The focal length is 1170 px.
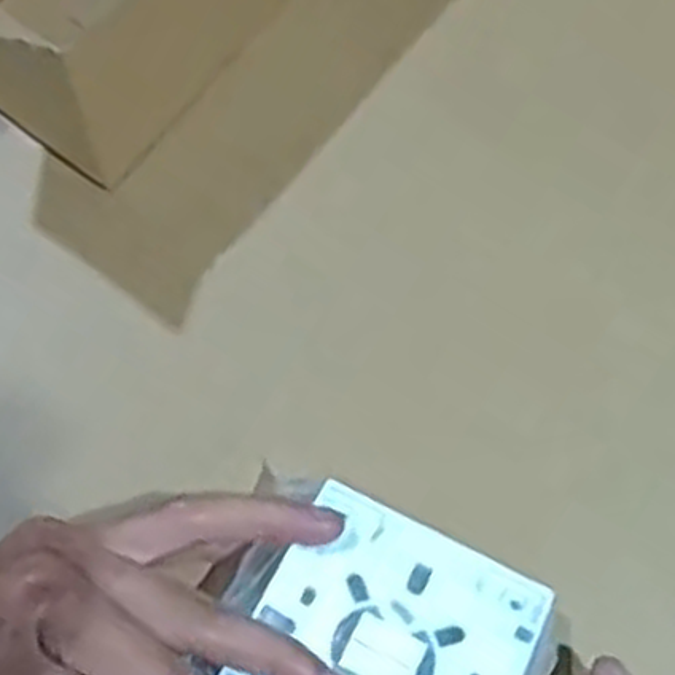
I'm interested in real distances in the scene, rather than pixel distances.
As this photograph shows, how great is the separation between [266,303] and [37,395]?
94 millimetres

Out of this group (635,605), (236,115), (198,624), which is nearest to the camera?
(198,624)

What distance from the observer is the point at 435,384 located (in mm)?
450

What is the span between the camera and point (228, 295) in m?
0.45

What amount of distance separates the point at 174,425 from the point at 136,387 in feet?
0.07

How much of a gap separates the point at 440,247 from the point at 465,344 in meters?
0.04

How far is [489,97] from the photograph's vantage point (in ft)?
1.58

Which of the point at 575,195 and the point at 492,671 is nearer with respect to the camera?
the point at 492,671

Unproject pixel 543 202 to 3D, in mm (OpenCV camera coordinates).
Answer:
(81, -53, 473)

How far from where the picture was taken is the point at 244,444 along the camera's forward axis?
438 millimetres

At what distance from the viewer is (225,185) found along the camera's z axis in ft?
1.52

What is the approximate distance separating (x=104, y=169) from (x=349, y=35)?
0.11 metres

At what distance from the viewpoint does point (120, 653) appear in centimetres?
32.7

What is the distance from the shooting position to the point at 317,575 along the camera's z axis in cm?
38.5

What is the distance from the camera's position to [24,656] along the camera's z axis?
0.33 metres

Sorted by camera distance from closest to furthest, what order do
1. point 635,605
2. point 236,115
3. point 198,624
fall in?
point 198,624 < point 635,605 < point 236,115

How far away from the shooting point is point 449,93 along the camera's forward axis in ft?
1.58

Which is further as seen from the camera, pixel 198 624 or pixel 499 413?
pixel 499 413

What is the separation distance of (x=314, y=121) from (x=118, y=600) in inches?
8.56

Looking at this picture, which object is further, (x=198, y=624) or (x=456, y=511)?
(x=456, y=511)

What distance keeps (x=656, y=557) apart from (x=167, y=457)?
182 mm

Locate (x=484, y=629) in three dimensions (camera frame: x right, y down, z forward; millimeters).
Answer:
(49, 97, 386)

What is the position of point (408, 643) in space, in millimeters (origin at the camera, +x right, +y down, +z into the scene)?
(23, 100, 378)
